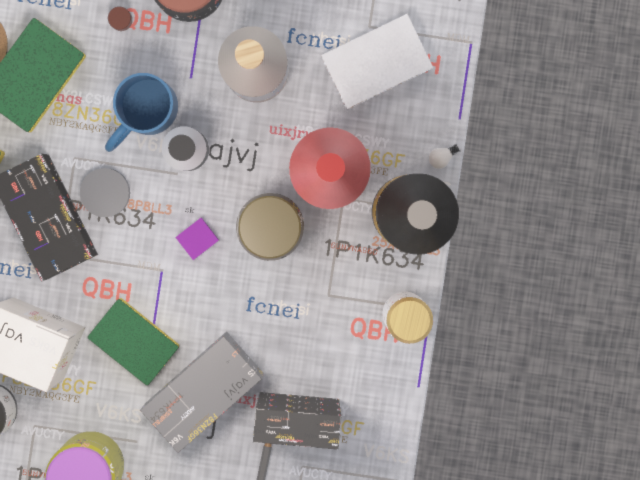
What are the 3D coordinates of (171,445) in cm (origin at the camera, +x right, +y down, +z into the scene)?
(-17.2, 23.7, 237.7)

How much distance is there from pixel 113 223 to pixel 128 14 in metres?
0.249

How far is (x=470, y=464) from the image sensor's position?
10.728ft

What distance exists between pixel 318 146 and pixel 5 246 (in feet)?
1.547

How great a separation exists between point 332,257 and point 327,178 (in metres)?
0.325

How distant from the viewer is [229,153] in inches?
96.44

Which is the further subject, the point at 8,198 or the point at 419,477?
the point at 419,477

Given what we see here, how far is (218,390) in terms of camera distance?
2375mm

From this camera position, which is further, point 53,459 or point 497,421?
point 497,421

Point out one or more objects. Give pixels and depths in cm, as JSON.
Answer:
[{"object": "sponge", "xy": [35, 74], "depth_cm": 241.8}, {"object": "cylinder", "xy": [120, 18], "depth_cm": 241.9}]

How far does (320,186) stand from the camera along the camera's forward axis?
2.178 meters

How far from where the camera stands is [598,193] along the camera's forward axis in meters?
3.260

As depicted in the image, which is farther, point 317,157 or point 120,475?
point 120,475

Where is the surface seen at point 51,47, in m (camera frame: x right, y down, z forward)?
(-0.316, -0.226, 2.417)

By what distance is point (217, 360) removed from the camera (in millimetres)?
2374

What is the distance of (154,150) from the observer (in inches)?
96.42

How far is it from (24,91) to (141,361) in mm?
346

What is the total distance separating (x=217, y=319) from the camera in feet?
8.052
